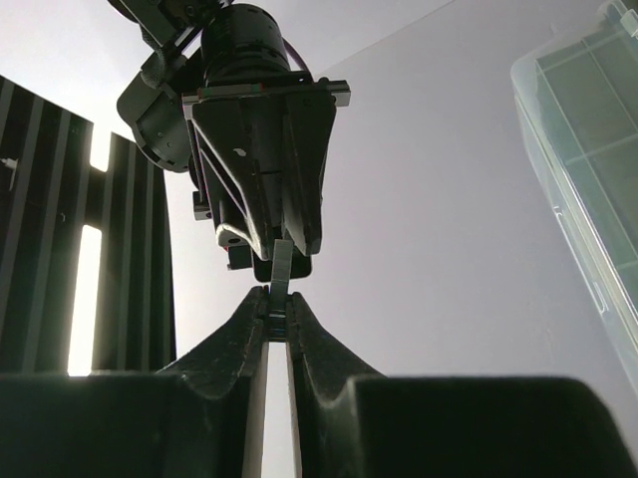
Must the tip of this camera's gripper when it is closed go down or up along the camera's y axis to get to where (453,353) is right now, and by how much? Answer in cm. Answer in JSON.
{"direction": "down", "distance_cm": 14.4}

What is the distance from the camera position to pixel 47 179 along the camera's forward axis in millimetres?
2901

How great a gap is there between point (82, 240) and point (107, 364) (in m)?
0.906

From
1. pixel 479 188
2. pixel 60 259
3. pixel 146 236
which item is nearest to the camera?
pixel 479 188

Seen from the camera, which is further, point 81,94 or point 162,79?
point 81,94

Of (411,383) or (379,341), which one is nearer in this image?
(411,383)

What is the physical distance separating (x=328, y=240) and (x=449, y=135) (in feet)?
0.894

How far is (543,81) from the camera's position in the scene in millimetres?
471

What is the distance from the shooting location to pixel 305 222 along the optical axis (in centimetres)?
18.2

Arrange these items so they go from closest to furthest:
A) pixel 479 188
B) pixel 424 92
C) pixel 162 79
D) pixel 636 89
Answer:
pixel 162 79 → pixel 636 89 → pixel 479 188 → pixel 424 92

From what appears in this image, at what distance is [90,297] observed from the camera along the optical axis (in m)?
2.911

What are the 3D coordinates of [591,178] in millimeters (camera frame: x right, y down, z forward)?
(253, -56, 419)

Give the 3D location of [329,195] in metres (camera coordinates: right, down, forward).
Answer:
(0.019, -0.082, 0.826)

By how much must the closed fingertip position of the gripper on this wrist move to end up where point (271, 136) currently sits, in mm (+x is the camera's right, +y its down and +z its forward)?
(-8, -68, 56)

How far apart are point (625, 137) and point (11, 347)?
9.936 ft

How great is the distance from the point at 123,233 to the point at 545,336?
3.289 metres

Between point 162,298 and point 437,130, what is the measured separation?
3133 mm

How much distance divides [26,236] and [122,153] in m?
1.120

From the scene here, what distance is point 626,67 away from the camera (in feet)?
1.416

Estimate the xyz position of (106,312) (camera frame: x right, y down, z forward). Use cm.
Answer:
(-153.8, 53.0, 298.7)

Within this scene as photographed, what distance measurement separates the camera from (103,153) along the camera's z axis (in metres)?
3.363

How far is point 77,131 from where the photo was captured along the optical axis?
3.163 m

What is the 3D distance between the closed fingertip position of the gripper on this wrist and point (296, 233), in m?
0.043

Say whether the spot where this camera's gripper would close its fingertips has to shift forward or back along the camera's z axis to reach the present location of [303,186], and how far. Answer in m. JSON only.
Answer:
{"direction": "forward", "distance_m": 0.040}

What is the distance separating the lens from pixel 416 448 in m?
0.031

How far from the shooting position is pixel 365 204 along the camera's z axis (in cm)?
78.1
